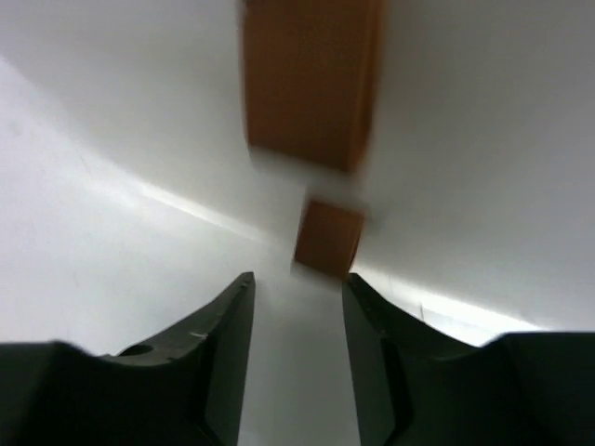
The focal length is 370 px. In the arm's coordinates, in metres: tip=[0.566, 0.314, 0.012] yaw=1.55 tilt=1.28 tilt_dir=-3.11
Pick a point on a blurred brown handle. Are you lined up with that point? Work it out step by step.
Blurred brown handle: at (327, 237)
Going straight down, the gripper lands at: (303, 294)
Error right in the image ≈ 0.014 m
Error up in the image ≈ 0.013 m
Image right, in the arm's axes = (cos(yaw), sin(yaw)) = (cos(1.55), sin(1.55)) = (0.021, 1.000)
Image up, in the arm's axes = (-sin(yaw), cos(yaw)) = (-1.000, 0.021)
Move = error right × image right + error up × image up = 0.014 × (0.021, 1.000) + 0.013 × (-1.000, 0.021) = (-0.013, 0.014) m
New position = tip + move = (0.566, 0.314) + (-0.013, 0.014) = (0.553, 0.328) m
Distance to move = √((-0.013)² + 0.014²) = 0.019 m
Lined up (within 0.02 m)? 0.019 < 0.02, so yes
